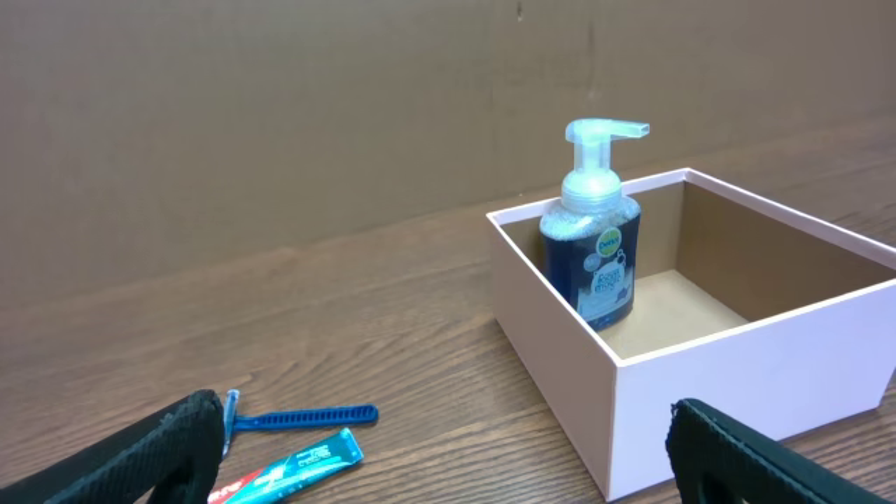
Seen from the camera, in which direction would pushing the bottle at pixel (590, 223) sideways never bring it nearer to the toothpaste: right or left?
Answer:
right
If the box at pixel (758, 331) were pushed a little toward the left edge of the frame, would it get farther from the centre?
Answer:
no
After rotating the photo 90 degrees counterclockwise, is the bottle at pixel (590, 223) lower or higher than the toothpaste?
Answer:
higher
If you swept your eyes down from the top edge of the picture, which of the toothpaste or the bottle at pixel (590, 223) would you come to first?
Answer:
the bottle
